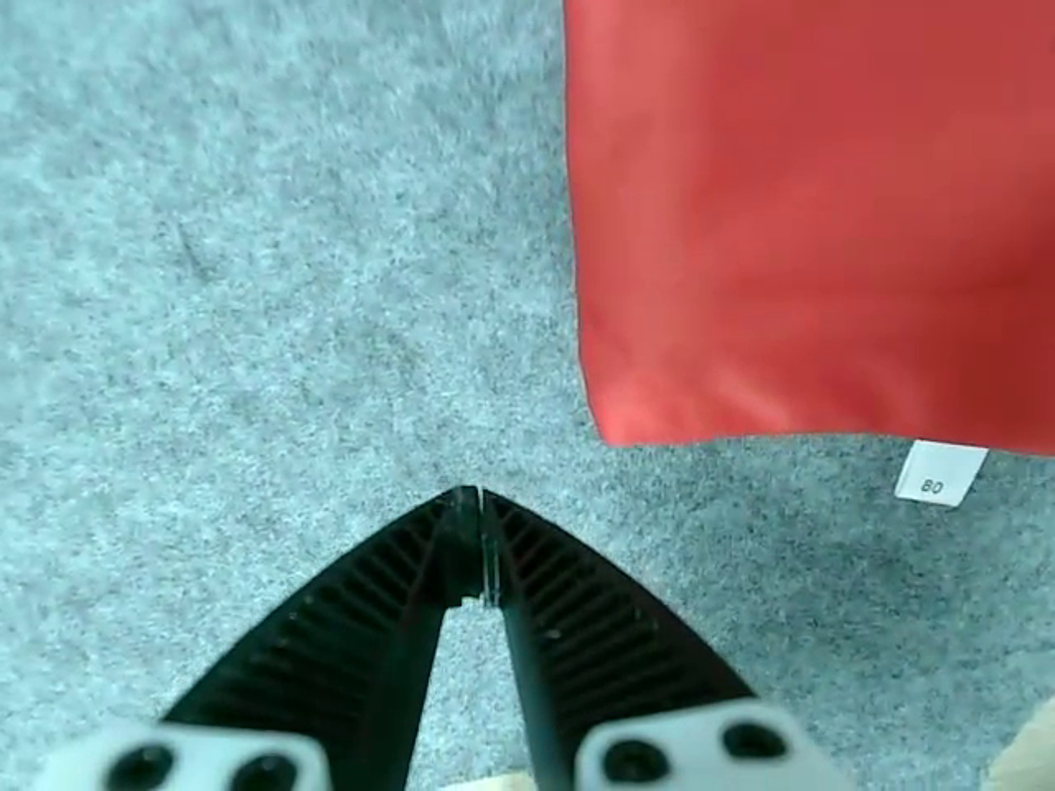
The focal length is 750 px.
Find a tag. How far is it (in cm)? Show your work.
Pixel: (940, 473)
Edge pixels: (902, 468), (975, 479)
Size in the image = √((975 - 902)² + (479 - 468)²) = 74 px
Real size ≈ 1.9 cm
Depth = focal length · real size / size in the image = 750 · 1.9 / 74 = 19.3 cm
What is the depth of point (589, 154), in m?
0.160
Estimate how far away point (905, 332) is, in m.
0.171
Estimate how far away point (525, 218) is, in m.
0.176
